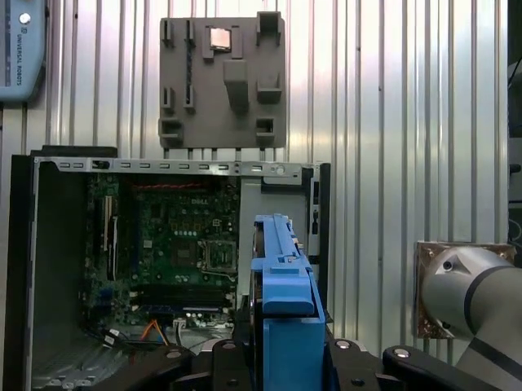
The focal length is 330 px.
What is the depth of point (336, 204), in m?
0.54
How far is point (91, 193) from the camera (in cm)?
51.5
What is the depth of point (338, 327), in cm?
53.8
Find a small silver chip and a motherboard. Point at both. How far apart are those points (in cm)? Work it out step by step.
Small silver chip: at (220, 36), depth ~ 52.6 cm
Motherboard: at (161, 242), depth ~ 51.4 cm
Gap in the image plane ~ 34.8 cm
Depth gap = 52.6 - 51.4 = 1.2 cm
Distance = sqrt(gap in the image plane**2 + depth gap**2) = sqrt(34.8**2 + 1.2**2) = 34.8 cm
